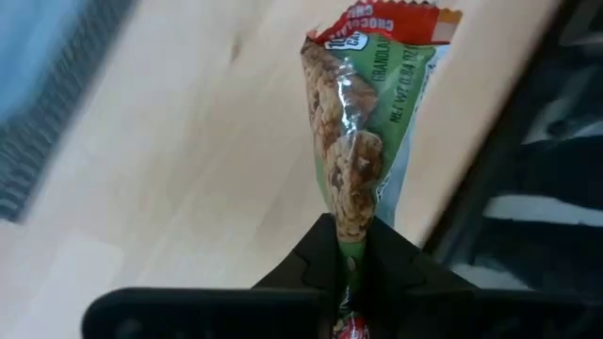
camera to pixel x=514, y=249 distance pls
Reply in plain English.
It's 0.207 m away.
Which is the closer of the two, pixel x=61, y=35 or the green-wrapped granola bar at x=363, y=123? Reply in plain English.
The green-wrapped granola bar at x=363, y=123.
Answer this for the image: pixel x=360, y=129 closer to the camera than pixel x=532, y=17? Return a boolean.
True
Depth estimate for pixel x=229, y=208, please. Reply in plain English.
0.156 m or so.
Please identify which of pixel x=374, y=186 and pixel x=227, y=204 is nearest the camera. Reply in plain English.
The nearer one is pixel x=374, y=186.
